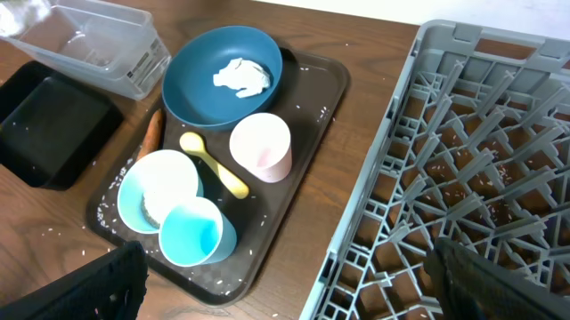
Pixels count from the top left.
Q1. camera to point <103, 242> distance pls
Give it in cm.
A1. Approx. 43.2 centimeters

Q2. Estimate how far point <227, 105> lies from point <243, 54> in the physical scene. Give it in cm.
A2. Approx. 10.3 centimeters

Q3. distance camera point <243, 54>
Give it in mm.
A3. Approx. 517 millimeters

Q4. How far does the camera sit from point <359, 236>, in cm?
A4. Approx. 36.5 centimeters

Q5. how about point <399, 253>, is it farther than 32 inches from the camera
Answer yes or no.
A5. No

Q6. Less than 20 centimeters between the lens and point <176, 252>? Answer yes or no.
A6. No

